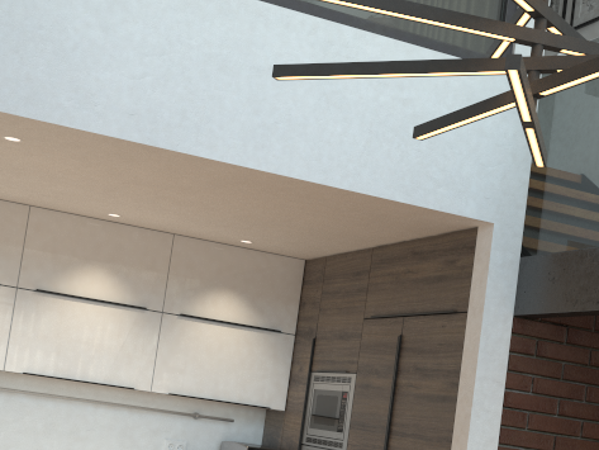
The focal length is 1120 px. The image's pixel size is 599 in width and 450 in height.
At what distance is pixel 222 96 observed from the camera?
4.63 m

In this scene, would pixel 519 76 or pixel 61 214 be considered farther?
pixel 61 214

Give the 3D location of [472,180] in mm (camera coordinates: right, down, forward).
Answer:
(774, -195, 5075)

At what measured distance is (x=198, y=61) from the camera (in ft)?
15.1

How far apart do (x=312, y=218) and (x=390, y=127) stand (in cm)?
83

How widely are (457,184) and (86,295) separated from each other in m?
2.43

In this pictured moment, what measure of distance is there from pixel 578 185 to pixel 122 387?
2.90 metres

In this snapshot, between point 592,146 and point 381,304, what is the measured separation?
1.53m

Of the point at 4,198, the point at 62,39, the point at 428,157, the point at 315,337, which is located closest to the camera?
the point at 62,39

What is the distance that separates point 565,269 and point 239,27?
1705 mm

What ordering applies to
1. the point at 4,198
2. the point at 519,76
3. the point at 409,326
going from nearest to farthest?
the point at 519,76 < the point at 409,326 < the point at 4,198

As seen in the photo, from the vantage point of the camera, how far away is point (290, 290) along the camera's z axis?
22.7 feet

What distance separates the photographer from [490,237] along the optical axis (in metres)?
5.10

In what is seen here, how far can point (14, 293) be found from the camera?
20.5ft

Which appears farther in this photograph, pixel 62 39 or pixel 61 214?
pixel 61 214

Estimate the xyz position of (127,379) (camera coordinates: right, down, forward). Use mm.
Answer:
(-1001, 897, 6452)

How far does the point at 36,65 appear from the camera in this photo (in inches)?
171

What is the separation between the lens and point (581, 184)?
4.90 m

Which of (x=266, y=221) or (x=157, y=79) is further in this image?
(x=266, y=221)

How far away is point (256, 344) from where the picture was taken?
22.3 feet

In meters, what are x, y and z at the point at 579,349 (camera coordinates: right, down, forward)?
(1.30, 0.58, 5.22)

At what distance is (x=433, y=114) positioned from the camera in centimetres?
503

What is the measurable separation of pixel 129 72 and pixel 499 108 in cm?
257
